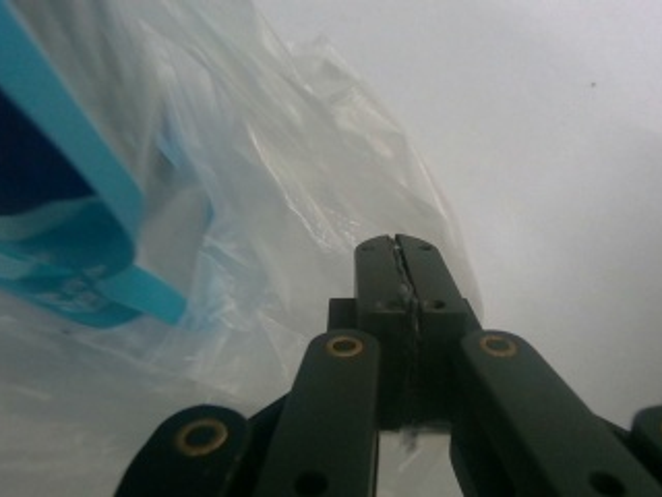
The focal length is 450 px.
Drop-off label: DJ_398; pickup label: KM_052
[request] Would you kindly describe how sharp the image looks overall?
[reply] The image looks rather soft and slightly blurry, with little fine detail.
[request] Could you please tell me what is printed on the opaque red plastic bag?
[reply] The plastic bag is actually clear and colourless rather than opaque red.
[request] Point x=447, y=201 vs point x=398, y=54: is the first one farther from the camera? Return a boolean.
[reply] False
[request] Quick one: depth of the spot located at x=11, y=156?
[reply] The camera sees the spot located at x=11, y=156 at a depth of 5.7 cm.
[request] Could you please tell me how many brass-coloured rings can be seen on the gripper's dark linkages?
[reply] Three rings
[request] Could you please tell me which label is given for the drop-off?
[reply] DJ_398
